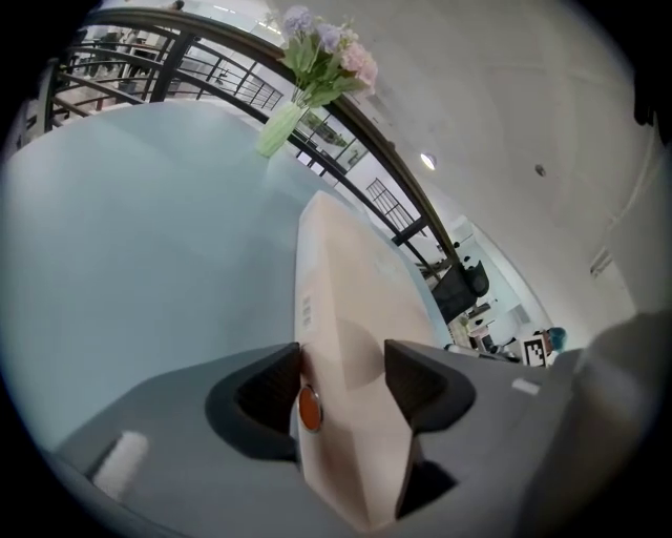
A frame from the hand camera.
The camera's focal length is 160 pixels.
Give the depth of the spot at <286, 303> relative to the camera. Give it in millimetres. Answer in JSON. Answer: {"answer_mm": 145}
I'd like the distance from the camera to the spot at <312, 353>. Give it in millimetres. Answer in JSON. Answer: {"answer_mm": 96}
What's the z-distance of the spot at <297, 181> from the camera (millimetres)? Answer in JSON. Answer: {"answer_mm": 334}
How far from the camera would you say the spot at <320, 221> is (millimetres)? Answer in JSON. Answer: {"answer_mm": 141}
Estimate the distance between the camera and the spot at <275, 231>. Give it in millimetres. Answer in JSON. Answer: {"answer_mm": 189}
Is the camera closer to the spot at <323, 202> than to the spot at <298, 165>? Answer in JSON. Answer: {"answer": true}
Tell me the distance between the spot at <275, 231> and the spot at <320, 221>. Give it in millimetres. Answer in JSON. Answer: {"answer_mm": 81}
